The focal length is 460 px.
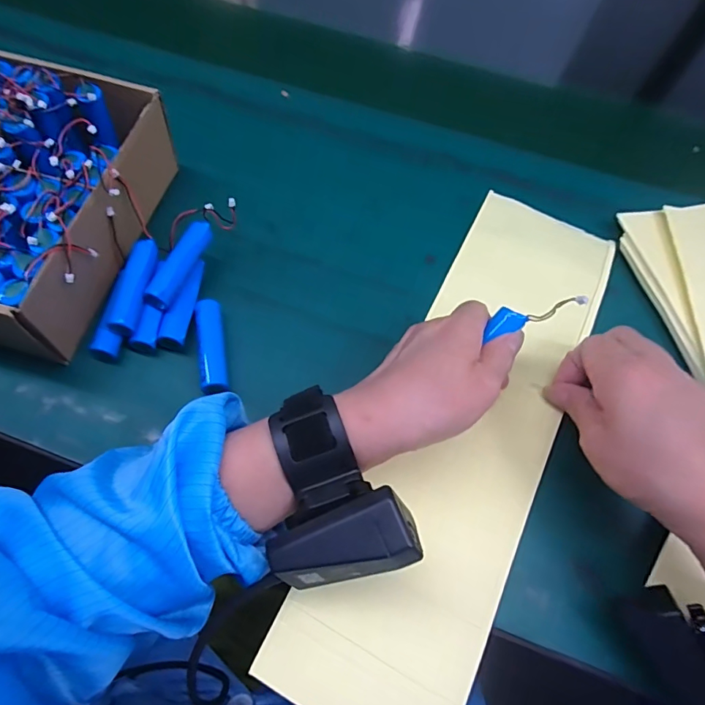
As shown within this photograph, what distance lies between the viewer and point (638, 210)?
16.22 inches

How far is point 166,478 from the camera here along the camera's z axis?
0.650 ft

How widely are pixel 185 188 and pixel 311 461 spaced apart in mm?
272

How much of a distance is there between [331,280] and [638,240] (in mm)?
244

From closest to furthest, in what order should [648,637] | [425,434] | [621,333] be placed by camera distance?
[425,434]
[648,637]
[621,333]

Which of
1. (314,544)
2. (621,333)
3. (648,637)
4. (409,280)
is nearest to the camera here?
(314,544)

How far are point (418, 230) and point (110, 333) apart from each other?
0.836 feet

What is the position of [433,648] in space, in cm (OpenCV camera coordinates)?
(4.4, 16.8, 25.9)

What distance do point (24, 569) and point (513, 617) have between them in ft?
0.849

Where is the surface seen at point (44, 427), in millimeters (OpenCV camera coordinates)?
(-202, 49, 276)

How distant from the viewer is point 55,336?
0.911ft

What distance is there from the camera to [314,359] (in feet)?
1.079

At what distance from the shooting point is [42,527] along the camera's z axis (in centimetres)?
19.8

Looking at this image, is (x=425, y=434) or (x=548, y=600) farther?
(x=548, y=600)

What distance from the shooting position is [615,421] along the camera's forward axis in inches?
10.21

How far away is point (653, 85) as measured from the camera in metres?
1.170

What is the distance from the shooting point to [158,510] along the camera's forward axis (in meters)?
0.193

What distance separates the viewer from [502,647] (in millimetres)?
1049

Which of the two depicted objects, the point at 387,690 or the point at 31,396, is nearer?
the point at 387,690

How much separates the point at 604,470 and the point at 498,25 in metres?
2.014

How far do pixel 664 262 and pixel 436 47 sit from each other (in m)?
1.745

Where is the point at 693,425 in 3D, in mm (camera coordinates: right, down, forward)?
(169, 38, 253)

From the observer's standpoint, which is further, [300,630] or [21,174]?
[21,174]
